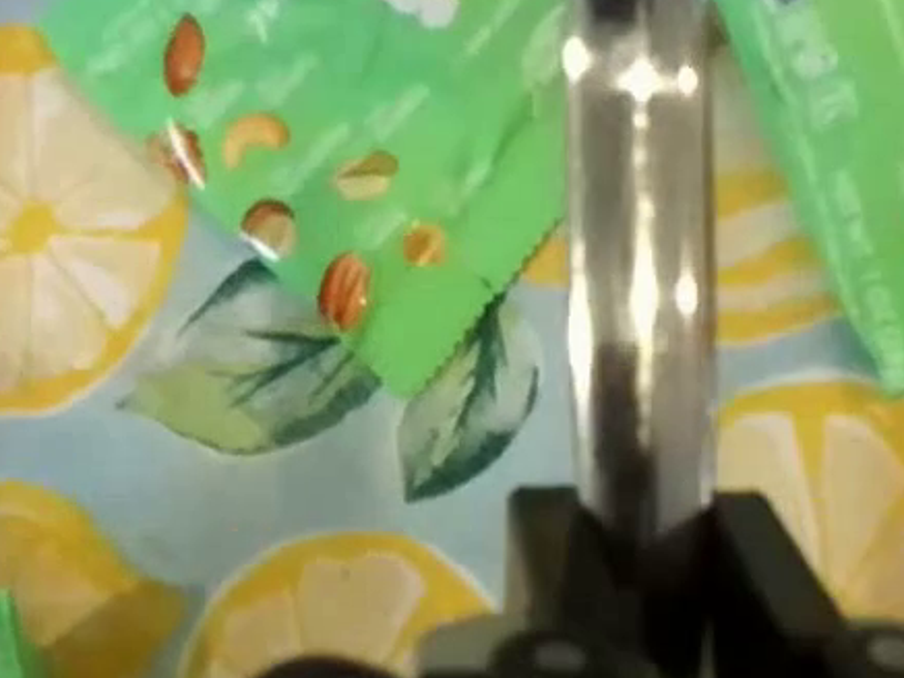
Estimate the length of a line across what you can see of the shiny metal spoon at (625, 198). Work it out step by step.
Real size ≈ 1.5 cm
Opposite edges: (567, 198), (714, 198)
Size in pixels = 714 − 567 = 147 px
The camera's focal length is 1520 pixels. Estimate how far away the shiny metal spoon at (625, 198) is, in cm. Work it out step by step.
Distance = focal length × real size / size in pixels = 1520 × 1.5 / 147 = 15.5 cm
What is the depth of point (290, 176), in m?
0.28
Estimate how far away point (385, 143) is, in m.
0.28
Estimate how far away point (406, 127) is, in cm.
28.0
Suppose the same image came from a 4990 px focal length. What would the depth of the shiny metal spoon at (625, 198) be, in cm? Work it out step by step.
Distance = focal length × real size / size in pixels = 4990 × 1.5 / 147 = 50.9 cm
